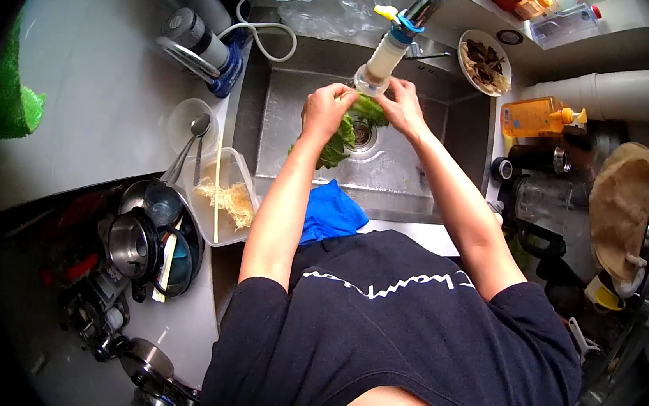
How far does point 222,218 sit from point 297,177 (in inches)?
9.71

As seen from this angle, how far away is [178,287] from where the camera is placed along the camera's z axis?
41.5 cm

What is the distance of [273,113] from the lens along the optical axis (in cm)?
63.8

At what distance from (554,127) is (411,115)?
373 mm

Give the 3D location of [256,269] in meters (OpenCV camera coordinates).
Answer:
(-0.088, 0.086, 0.292)

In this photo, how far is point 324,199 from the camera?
0.479 m

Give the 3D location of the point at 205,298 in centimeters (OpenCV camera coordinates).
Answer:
(-30.0, 24.1, 51.6)

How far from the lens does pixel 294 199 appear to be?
1.118 feet

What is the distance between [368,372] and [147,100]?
0.522 meters

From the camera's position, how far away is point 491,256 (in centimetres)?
25.6

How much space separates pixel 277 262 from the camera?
1.030 feet

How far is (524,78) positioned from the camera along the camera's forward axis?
43.7cm

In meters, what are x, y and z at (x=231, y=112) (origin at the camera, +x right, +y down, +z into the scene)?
(-0.192, -0.180, 0.440)

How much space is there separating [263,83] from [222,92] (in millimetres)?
221

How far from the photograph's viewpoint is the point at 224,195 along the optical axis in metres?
0.417

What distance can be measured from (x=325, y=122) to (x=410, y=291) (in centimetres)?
26.2

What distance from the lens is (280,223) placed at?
0.326 m

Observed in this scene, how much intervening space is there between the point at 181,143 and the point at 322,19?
0.372 m
